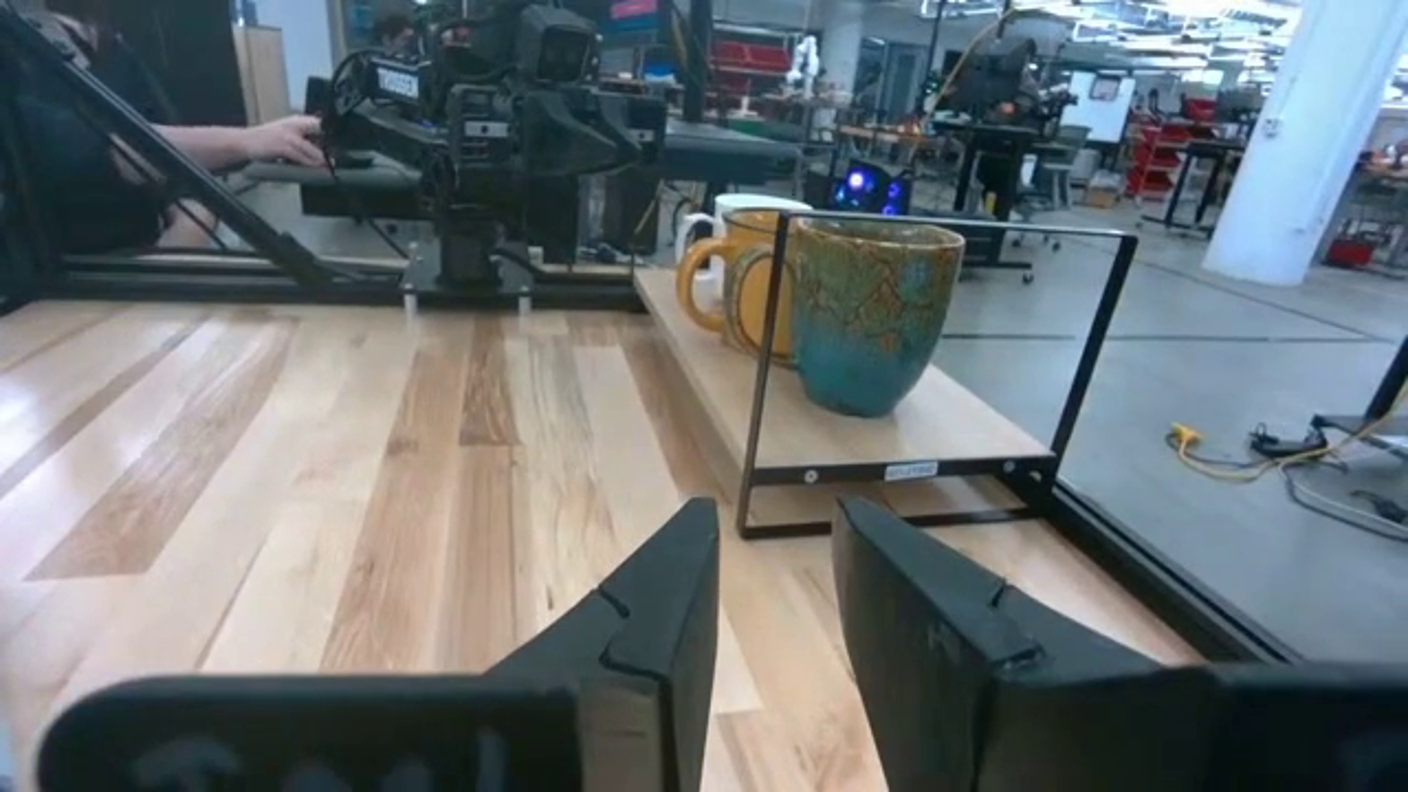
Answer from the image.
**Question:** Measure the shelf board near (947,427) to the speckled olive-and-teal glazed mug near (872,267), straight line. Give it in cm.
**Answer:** It comes to 12.4 centimetres.

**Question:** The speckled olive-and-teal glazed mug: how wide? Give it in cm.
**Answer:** It's about 9.2 centimetres across.

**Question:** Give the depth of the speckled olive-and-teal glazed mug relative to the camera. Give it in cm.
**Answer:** Approximately 40.4 centimetres.

